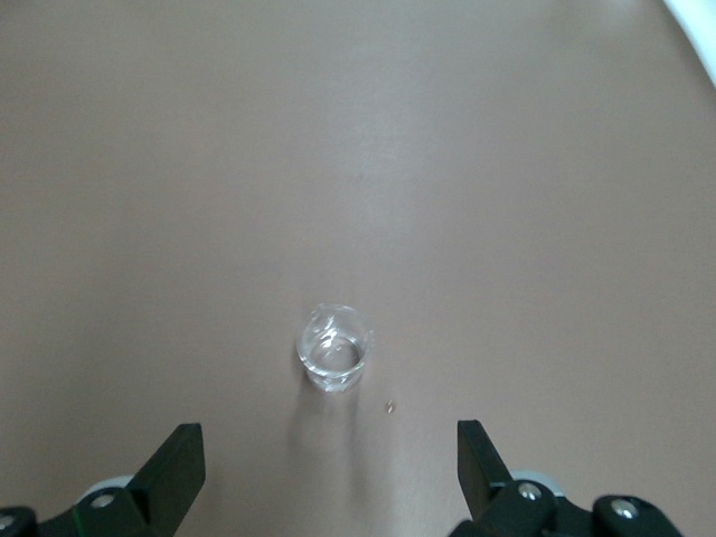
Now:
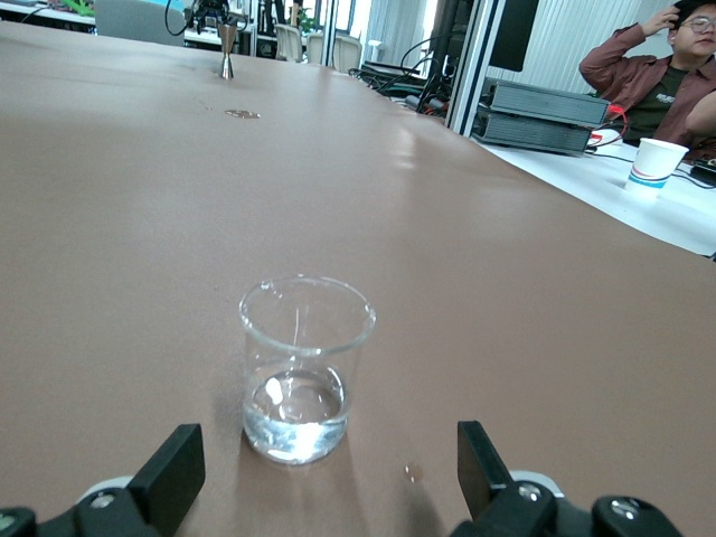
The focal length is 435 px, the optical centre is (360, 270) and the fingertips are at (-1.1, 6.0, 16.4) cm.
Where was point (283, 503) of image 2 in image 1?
[316, 412]
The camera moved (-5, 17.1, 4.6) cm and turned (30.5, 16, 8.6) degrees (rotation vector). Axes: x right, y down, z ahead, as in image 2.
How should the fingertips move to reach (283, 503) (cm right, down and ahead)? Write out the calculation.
Same point in image 1: (316, 412)
Lens distortion: small
With the camera's turn undone = (316, 412) rotated by (-30.5, -16, -8.6) degrees = (190, 818)
Disparity in y = 818 - 503 = 315 px
Pixels from centre = 818 - 270 = 548 px
Depth = (focal length · move down - pixels from centre · move ahead) / disparity = (435 · 17.1 - 548 · 4.6) / 315 = (7438.5 - 2520.8) / 315 = 4917.7 / 315 = 15.6 cm
Right of the camera = (x - centre x) · depth / focal length = (283 - 360) · 15.6 / 435 = -2.8 cm
Down from the camera = (y - centre y) · depth / focal length = (503 - 270) · 15.6 / 435 = 8.4 cm
From the fingertips = (right, down, depth) - fingertips = (-2.8, 8.4, 15.6) - (-1.1, 6.0, 16.4) = (-1.7, 2.4, -0.8) cm
Between the fingers? no
